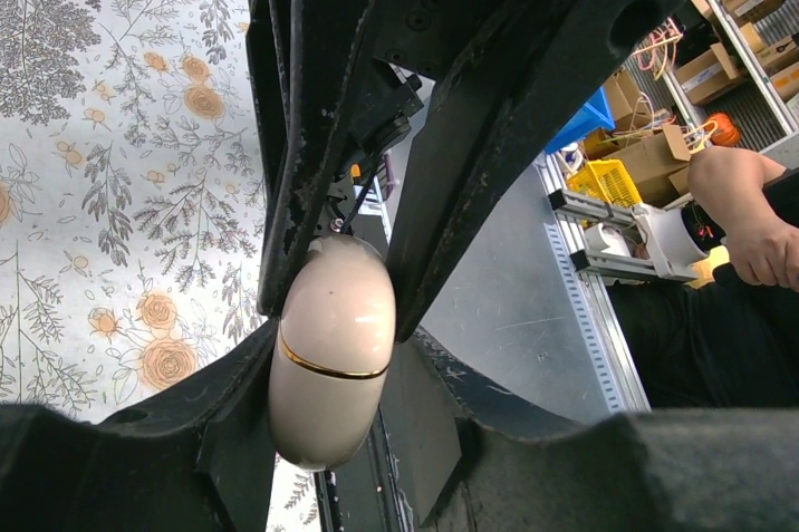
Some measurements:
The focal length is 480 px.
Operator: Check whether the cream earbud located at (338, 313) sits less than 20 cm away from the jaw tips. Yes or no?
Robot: Yes
